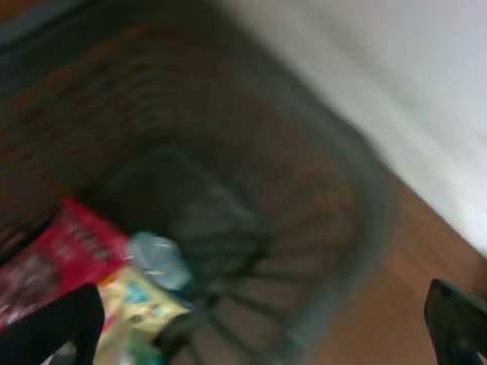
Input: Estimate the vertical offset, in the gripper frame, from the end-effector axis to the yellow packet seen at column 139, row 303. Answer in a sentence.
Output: The up/down offset of the yellow packet seen at column 139, row 303 from the tool axis, in the tool frame, is 8.6 inches down.
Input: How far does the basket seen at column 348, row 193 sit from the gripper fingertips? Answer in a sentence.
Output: The distance from the fingertips to the basket seen at column 348, row 193 is 17.3 inches.
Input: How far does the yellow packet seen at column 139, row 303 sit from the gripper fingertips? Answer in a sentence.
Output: The distance from the fingertips to the yellow packet seen at column 139, row 303 is 13.1 inches.
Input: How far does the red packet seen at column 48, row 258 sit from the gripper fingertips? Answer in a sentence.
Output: The distance from the fingertips to the red packet seen at column 48, row 258 is 14.8 inches.
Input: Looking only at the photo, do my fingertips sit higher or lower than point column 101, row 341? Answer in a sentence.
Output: The fingertips are higher in the photo.
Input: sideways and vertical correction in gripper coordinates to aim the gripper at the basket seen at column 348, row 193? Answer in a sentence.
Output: To line the gripper up with the basket seen at column 348, row 193 in its own frame, it should move 5.0 inches right and 6.6 inches down.
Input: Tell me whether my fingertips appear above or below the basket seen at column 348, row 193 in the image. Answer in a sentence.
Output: The fingertips appear below the basket seen at column 348, row 193 in the image.
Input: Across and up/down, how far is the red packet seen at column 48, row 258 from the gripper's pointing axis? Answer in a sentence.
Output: The sideways and vertical offset from the gripper's axis to the red packet seen at column 48, row 258 is 9.8 inches left and 6.6 inches down.
